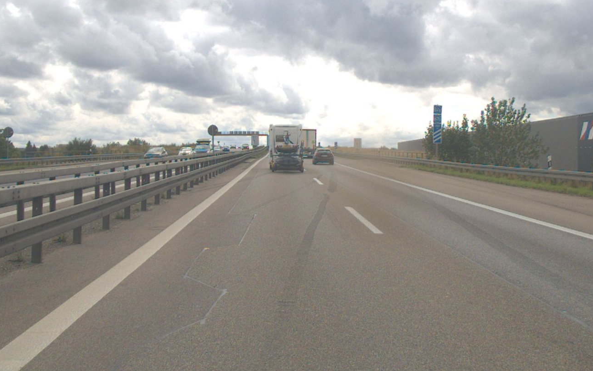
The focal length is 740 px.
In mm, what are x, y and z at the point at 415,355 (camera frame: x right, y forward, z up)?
(870, 5484, -1185)

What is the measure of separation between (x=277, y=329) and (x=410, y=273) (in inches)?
120

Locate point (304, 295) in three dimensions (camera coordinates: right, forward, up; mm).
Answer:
(79, 7644, -1075)

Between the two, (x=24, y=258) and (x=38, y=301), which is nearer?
(x=38, y=301)

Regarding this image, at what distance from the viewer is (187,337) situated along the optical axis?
5.92 metres

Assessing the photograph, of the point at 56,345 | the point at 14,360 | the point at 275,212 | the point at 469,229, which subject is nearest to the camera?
the point at 14,360

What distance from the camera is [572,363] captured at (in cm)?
532

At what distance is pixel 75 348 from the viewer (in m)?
5.61

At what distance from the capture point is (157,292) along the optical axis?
306 inches

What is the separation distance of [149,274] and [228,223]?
5.90m

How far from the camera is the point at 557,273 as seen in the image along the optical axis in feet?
30.1

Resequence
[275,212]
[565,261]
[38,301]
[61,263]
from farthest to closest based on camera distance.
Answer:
[275,212] > [565,261] > [61,263] > [38,301]

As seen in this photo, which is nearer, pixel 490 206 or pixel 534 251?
pixel 534 251

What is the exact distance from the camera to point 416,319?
6651 millimetres

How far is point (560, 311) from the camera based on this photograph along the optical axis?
7.15m

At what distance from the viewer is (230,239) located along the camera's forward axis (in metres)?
12.1

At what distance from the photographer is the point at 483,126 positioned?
200 ft

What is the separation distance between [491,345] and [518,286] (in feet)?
8.98

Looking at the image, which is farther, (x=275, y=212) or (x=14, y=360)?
(x=275, y=212)

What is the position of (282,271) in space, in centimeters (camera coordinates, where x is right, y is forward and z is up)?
(-17, 905, -100)

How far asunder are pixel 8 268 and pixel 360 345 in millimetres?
5310

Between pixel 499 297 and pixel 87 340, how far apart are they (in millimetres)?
4138

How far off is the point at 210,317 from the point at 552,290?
3838 mm
